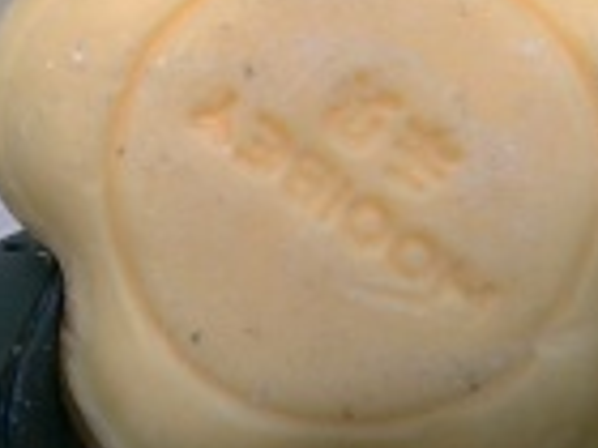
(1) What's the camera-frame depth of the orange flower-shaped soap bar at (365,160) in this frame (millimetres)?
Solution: 72 millimeters
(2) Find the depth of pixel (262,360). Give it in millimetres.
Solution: 74 millimeters
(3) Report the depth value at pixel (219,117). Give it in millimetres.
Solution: 72 millimeters
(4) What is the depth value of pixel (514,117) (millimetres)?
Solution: 71 millimeters
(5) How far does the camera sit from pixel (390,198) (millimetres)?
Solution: 72 millimeters
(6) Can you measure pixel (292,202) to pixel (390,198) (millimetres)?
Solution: 8 millimeters
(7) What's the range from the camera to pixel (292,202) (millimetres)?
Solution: 73 millimeters
